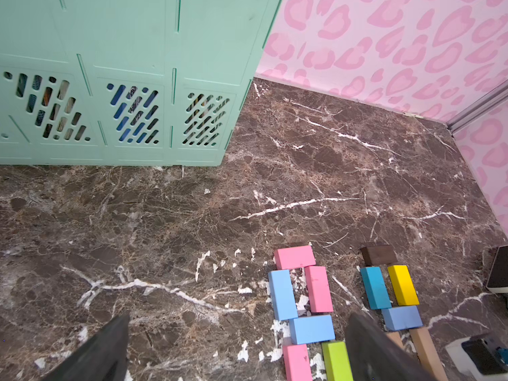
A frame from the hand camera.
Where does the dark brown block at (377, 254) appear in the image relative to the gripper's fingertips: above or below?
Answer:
In the image, the dark brown block at (377, 254) is above the gripper's fingertips.
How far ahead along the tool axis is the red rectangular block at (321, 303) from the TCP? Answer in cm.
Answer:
Approximately 16.3 centimetres.
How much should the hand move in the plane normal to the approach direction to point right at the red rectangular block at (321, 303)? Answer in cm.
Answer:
The gripper should go 11.8 centimetres to the right and 18.4 centimetres down.
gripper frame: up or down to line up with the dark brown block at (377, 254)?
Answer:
For pointing at the dark brown block at (377, 254), the required vertical shift in the gripper's own frame is down.
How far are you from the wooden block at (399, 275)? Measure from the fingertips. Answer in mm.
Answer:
Around 404 millimetres, I'd say.
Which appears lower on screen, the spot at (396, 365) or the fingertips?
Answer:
In the photo, the spot at (396, 365) appears lower than the fingertips.
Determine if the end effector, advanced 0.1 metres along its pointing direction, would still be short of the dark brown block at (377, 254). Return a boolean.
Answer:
true
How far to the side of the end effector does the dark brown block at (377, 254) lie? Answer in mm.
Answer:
It's 245 millimetres to the right.
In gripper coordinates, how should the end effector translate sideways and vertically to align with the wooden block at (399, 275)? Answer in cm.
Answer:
The in-plane displacement from the gripper axis to the wooden block at (399, 275) amounts to 27.4 centimetres to the right and 19.5 centimetres down.
